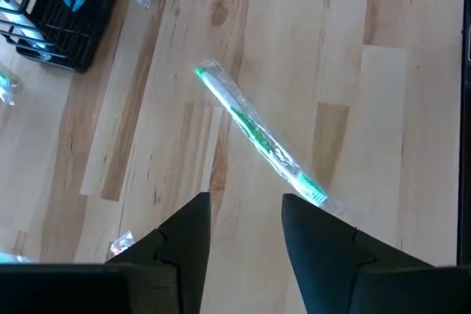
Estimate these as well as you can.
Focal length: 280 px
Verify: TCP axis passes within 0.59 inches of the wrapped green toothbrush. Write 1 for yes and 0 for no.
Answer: 0
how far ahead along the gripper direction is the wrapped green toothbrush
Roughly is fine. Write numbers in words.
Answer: seven inches
